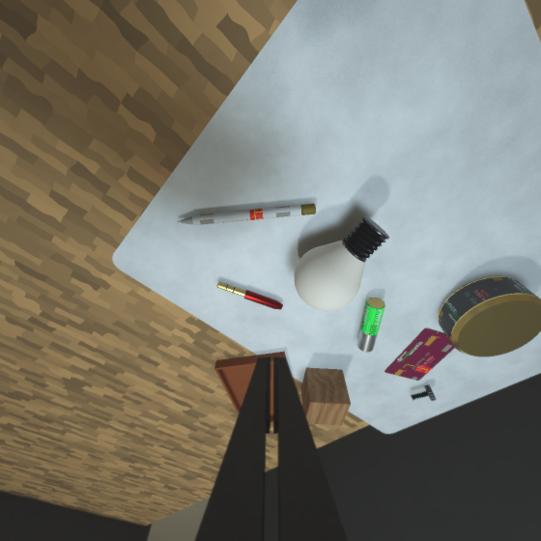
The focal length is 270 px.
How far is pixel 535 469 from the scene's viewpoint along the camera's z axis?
490 millimetres

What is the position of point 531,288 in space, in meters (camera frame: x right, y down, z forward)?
(0.267, 0.018, 0.278)

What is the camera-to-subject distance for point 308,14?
0.543 feet

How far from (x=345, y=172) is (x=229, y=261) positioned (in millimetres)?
130

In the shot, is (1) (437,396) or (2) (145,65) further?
(1) (437,396)

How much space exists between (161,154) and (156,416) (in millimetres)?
392

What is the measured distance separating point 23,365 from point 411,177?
1.630 feet

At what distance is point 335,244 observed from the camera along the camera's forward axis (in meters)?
0.221

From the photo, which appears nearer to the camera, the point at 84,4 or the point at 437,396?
the point at 84,4

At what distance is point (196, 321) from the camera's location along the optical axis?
12.15 inches

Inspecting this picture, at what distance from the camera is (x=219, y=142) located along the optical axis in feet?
0.673

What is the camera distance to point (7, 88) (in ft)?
0.616

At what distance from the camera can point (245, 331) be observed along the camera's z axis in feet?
1.040

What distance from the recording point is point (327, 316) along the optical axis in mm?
302

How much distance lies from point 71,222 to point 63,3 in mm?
152

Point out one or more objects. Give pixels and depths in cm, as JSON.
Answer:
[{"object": "plug", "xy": [251, 296], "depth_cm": 27.7}, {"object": "battery", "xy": [370, 324], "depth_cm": 28.4}, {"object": "pen", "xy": [250, 214], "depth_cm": 22.8}, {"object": "can", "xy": [491, 317], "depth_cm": 25.4}, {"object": "bulb", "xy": [337, 268], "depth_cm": 21.1}, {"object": "block", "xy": [325, 396], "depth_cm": 32.0}]

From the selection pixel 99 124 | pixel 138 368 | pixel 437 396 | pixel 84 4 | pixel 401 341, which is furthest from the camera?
pixel 437 396

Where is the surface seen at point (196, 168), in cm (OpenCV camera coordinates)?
(-5.8, -8.1, 21.6)
